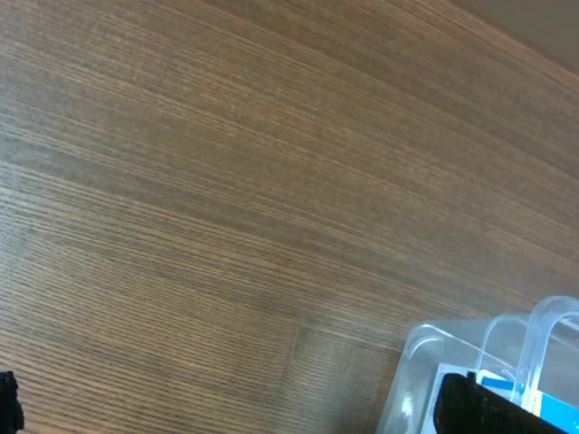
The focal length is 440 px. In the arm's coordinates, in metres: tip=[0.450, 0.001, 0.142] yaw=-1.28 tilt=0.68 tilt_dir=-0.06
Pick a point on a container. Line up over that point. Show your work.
Container: pixel (570, 354)
Spot straight below the gripper: (152, 349)
Offset right in the image ~ 0.214 m
Offset up in the image ~ 0.001 m
Image right, in the arm's axes = (cos(yaw), sin(yaw)) = (cos(-1.28), sin(-1.28)) = (0.287, -0.958)
Image up, in the arm's axes = (-sin(yaw), cos(yaw)) = (0.958, 0.287)
Move = offset right * image right + offset up * image up = 0.214 * (0.287, -0.958) + 0.001 * (0.958, 0.287) = (0.062, -0.205) m
Goal = tip + move = (0.450, 0.001) + (0.062, -0.205) = (0.512, -0.204) m
Length of the move = sqrt(0.062**2 + (-0.205)**2) = 0.214 m
Lined up to begin with (within 0.02 m)? 0.214 >= 0.02, so no
